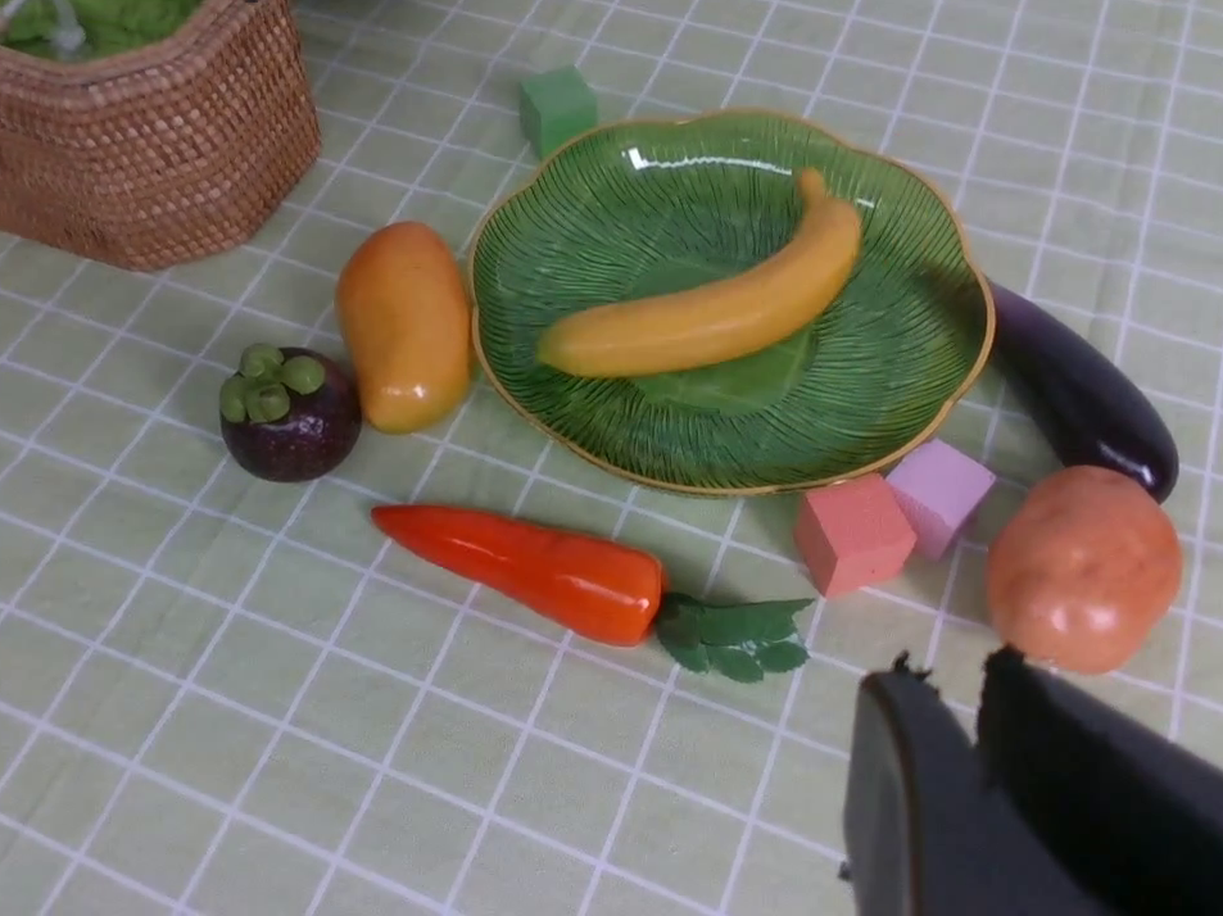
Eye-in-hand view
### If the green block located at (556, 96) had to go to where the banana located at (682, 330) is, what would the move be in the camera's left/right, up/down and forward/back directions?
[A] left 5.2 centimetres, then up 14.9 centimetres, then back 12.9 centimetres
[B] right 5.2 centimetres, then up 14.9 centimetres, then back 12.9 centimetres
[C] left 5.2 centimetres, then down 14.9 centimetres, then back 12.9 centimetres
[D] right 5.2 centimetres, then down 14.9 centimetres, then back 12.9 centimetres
D

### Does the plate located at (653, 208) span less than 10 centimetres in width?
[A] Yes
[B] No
B

